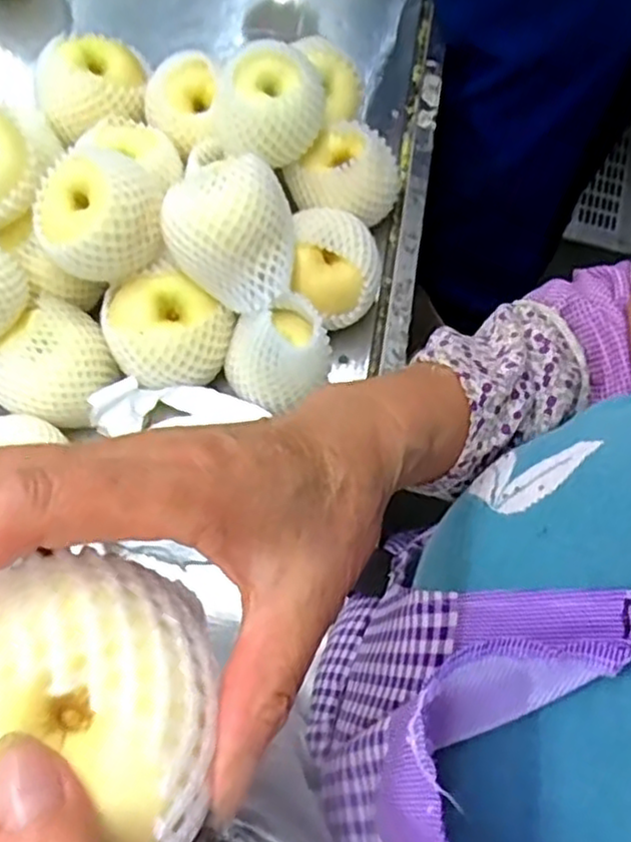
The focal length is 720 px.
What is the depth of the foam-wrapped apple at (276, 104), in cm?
56.8
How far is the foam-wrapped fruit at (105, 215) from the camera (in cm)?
52.5
